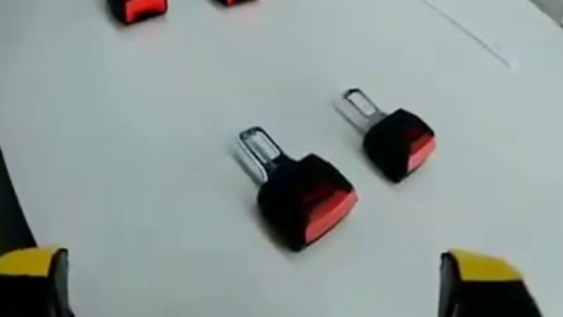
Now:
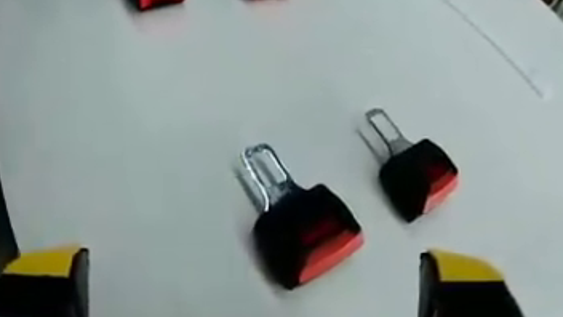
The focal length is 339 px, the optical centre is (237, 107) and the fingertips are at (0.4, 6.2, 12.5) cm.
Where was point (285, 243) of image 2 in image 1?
[287, 209]
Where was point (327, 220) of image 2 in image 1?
[321, 183]
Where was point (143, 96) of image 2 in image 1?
[138, 98]
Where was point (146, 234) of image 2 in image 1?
[157, 215]
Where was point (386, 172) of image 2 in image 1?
[368, 141]
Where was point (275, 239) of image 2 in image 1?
[278, 206]
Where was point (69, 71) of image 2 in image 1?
[66, 83]
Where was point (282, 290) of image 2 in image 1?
[289, 251]
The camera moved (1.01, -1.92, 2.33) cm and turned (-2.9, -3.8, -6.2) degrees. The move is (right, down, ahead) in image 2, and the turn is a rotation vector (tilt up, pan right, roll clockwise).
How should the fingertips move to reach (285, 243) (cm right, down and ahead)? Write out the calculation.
Match in image 1: (287, 209)
Lens distortion: too large to triangulate
Estimated depth ≈ 16.1 cm
Right of the camera ≈ 2.5 cm
Down from the camera ≈ 6.9 cm
From the fingertips = (right, down, depth) - fingertips = (2.5, 6.9, 16.1) - (0.4, 6.2, 12.5) = (2.1, 0.7, 3.6) cm
Between the fingers? no
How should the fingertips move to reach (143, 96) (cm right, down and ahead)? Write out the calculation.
Match in image 1: (138, 98)
Lens distortion: small
Corrected for the turn = (138, 98) rotated by (2.9, 3.8, 6.2) degrees = (164, 72)
Disparity in y = 72 - 96 = -24 px
Pixels from centre = 72 - 107 = -35 px
Depth = (focal length × move down - pixels from centre × move ahead) / disparity = (339 × (-1.92) - (-35) × 2.33) / (-24) = (-650.88 - (-81.55)) / (-24) = -569.33 / (-24) = 23.7 cm
Right of the camera ≈ -6.8 cm
Down from the camera ≈ -0.8 cm
From the fingertips = (right, down, depth) - fingertips = (-6.8, -0.8, 23.7) - (0.4, 6.2, 12.5) = (-7.2, -7.0, 11.2) cm
Between the fingers? no
